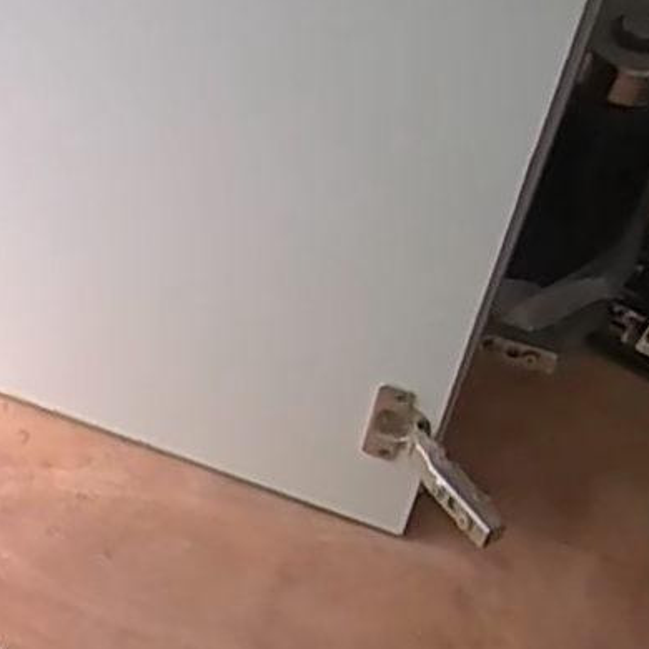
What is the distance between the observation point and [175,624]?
0.59m

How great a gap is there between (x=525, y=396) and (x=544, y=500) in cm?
8.4

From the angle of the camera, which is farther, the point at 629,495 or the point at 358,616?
the point at 629,495

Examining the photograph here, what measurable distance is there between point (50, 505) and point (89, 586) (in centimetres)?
6.5

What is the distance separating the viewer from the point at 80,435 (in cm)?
66.7

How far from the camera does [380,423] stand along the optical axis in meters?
0.58

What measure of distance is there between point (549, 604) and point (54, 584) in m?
0.33

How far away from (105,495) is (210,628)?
0.12 m

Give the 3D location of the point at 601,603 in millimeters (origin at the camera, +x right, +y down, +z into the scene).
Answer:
(180, 182, 619)

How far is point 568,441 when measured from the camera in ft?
2.30

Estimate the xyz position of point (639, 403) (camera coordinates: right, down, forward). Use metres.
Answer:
(0.236, 0.060, 0.725)

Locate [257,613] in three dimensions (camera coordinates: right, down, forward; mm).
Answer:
(-43, 186, 600)

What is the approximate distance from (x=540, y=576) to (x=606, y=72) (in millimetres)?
318

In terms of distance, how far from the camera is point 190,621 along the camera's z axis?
59.6cm

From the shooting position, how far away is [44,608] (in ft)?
1.99

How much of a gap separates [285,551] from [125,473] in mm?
126

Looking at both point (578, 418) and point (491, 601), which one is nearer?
point (491, 601)

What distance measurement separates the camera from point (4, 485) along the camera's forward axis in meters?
0.65

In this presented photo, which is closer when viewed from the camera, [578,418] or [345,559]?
[345,559]

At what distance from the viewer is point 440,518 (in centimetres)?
64.4

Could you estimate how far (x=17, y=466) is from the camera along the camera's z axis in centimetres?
65.4
